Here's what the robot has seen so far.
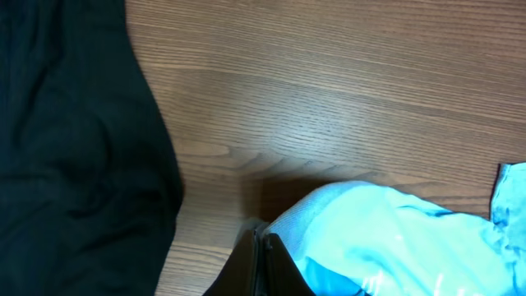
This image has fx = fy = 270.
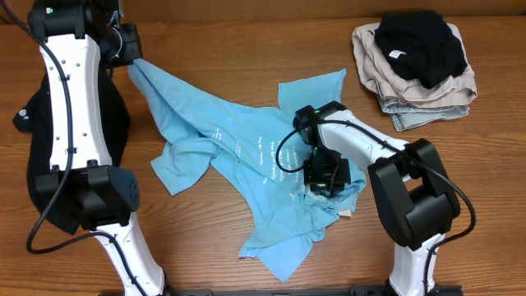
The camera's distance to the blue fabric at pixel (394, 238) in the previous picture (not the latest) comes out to 317 mm.
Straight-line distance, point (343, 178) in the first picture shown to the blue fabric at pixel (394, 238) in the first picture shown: 92 mm.
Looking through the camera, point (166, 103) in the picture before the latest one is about 315 mm away.
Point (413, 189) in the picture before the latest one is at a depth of 340 mm.
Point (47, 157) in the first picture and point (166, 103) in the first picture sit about 137 mm from each other.
